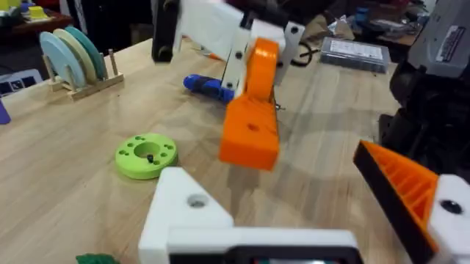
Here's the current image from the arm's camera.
width of the lime-green disc @ <142, 160>? (in centimetres) Tell me briefly.
=> Around 8.6 cm, I'd say.
From this vantage point, how far off is the lime-green disc @ <142, 160>? (in centimetres) Tell me briefly.
=> About 37.9 cm.
